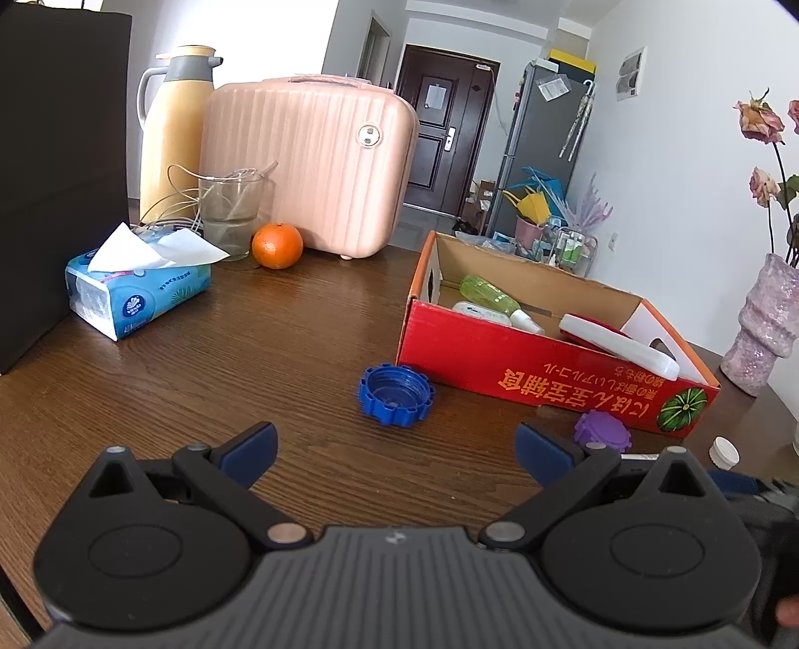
toward the pink hard case located at (339, 138), the camera-relative depth direction for the tissue box located at (118, 303): farther
If the robot picked up the tissue box located at (118, 303), it would carry it to the pink hard case located at (339, 138) by moving it to the right in the frame.
The blue cap located at (392, 386) is the target; the vertical direction the pink hard case located at (339, 138) needs to travel in the image is down.
Since the blue cap located at (392, 386) won't move, the tissue box located at (118, 303) must go to the right in the image to meet it.
toward the blue cap located at (392, 386), the camera-relative depth direction for the pink hard case located at (339, 138): closer
